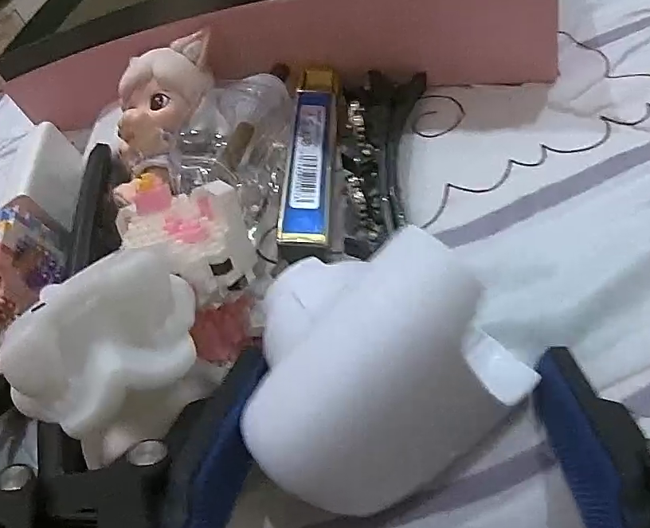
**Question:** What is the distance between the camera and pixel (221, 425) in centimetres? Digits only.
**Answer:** 9.1

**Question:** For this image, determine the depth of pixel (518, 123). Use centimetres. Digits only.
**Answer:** 15.3

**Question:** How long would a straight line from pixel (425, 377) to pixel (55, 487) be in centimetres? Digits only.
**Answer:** 7.4

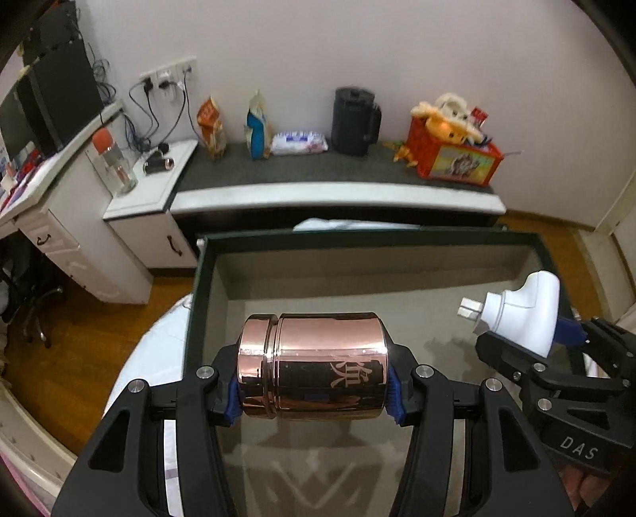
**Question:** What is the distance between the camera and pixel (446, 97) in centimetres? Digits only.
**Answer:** 53.5

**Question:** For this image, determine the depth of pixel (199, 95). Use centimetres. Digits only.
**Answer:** 67.1

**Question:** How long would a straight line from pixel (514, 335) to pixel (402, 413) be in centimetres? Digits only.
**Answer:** 9.5

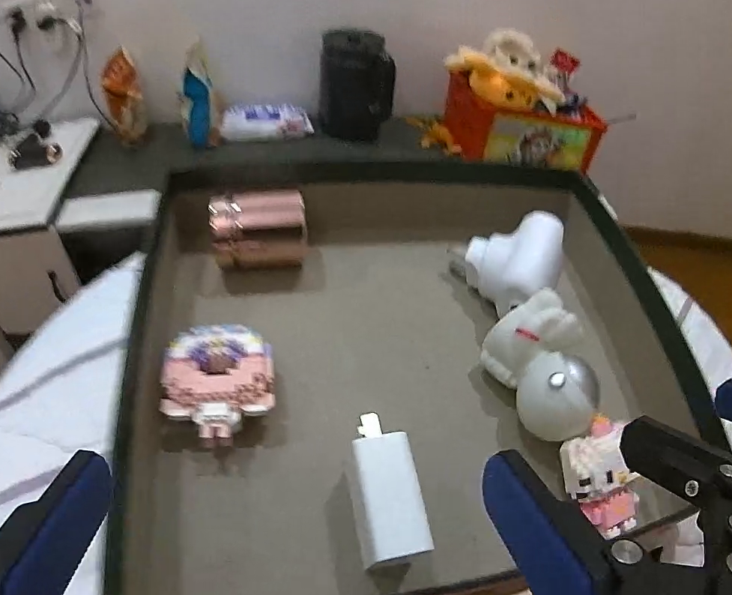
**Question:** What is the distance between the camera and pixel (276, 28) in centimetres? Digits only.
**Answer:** 86.9

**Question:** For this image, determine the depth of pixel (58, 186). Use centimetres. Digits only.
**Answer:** 74.5

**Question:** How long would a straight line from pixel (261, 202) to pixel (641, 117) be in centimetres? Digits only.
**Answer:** 136.4

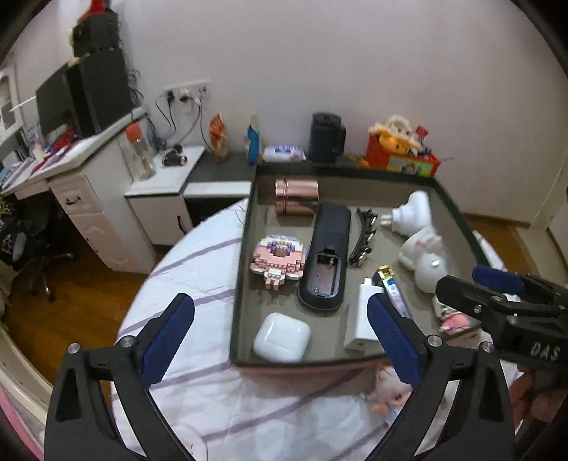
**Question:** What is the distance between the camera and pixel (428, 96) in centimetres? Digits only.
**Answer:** 75.0

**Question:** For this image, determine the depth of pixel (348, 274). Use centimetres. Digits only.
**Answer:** 22.6

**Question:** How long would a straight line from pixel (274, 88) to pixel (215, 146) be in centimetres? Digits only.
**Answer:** 39.0

